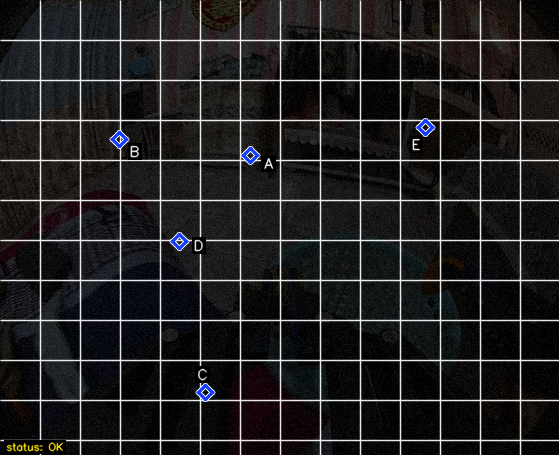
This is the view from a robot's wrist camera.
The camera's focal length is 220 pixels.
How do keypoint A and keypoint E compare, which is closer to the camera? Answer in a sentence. Pretty sure it's keypoint E.
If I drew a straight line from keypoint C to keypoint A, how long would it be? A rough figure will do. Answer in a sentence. The distance is about 1900 mm.
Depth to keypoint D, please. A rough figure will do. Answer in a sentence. Keypoint D sits about 1031 mm away.
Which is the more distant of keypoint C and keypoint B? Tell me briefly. Probably keypoint B.
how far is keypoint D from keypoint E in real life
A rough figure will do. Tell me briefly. About 1776 mm apart.
